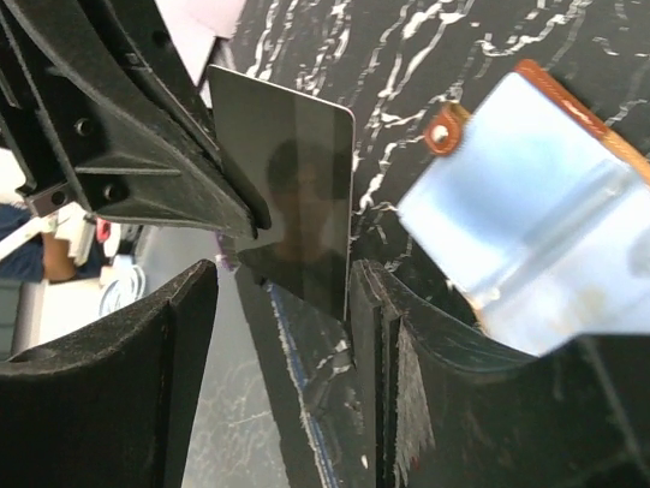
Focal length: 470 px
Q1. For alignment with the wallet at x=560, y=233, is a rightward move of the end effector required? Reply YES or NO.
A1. YES

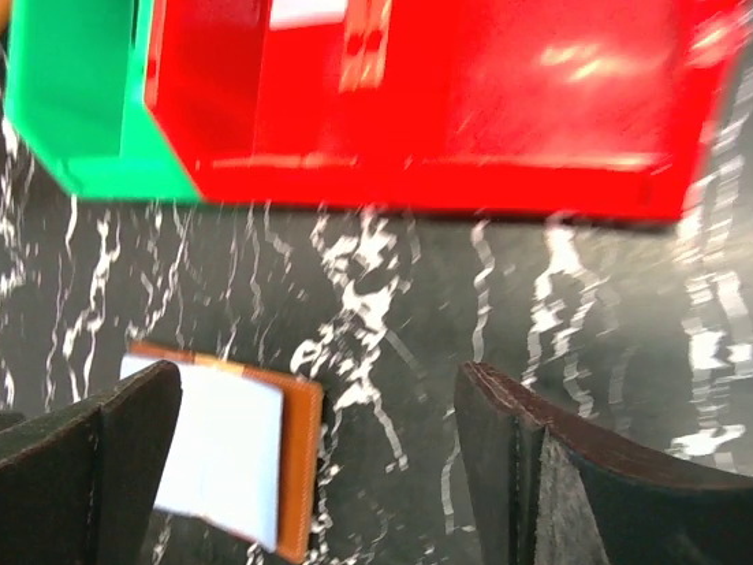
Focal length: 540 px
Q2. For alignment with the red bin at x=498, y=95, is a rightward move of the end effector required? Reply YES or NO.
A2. YES

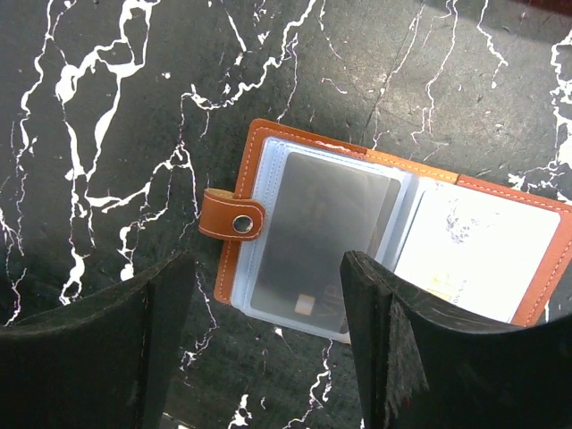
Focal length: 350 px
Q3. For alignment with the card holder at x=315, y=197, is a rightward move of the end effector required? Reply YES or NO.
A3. YES

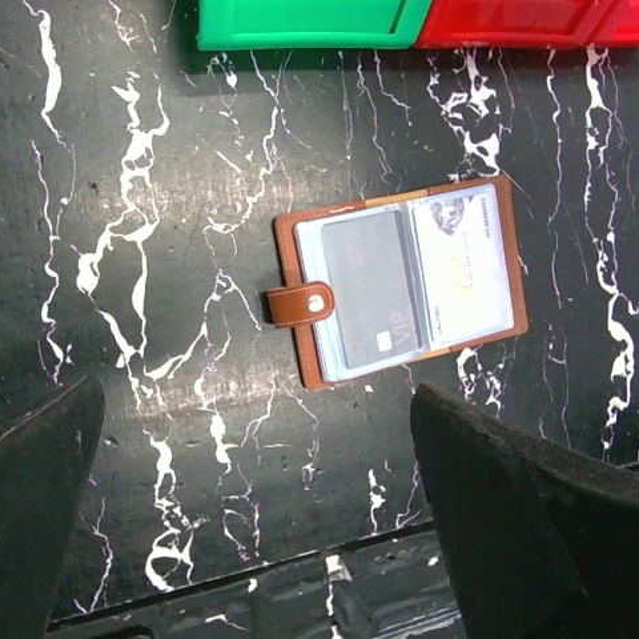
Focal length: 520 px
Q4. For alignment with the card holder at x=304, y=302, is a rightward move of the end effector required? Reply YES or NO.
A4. YES

